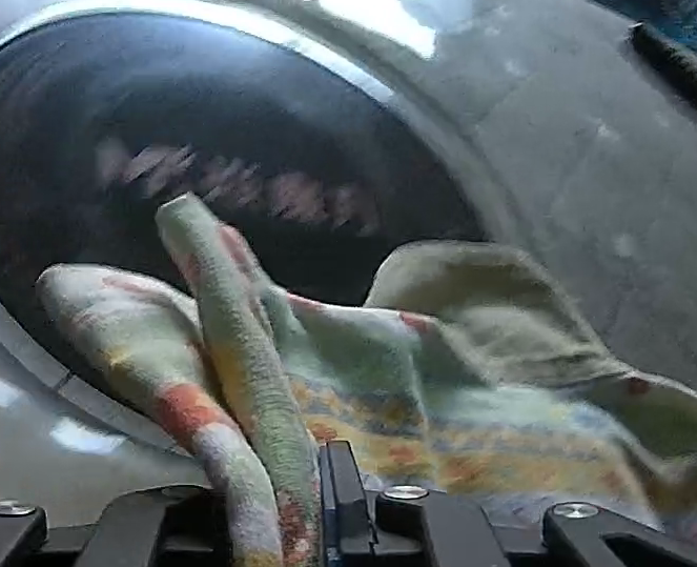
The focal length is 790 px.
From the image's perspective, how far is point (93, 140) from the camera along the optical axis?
0.272 meters

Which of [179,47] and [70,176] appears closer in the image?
[70,176]

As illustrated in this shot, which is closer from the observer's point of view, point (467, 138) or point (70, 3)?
point (70, 3)

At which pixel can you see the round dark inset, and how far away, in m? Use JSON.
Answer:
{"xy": [183, 162], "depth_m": 0.287}

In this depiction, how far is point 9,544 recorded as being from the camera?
0.271 ft

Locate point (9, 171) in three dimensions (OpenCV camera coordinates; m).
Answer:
(-0.114, -0.038, 0.244)

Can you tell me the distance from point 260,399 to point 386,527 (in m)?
0.040

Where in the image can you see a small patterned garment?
[498,372]

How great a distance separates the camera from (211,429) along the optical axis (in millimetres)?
122

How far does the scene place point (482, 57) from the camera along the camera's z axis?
456 mm

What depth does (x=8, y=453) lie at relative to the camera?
0.604 ft

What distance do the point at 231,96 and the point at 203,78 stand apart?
15 mm

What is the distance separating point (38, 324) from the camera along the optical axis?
21.5 cm

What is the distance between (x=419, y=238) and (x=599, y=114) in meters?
0.235

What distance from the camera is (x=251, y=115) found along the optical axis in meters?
0.322

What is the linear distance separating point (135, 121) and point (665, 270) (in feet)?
0.926

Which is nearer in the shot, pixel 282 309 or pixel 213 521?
pixel 213 521

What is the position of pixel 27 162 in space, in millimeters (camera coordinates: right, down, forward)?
(-110, -42, 251)

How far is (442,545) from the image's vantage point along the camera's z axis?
0.289 ft
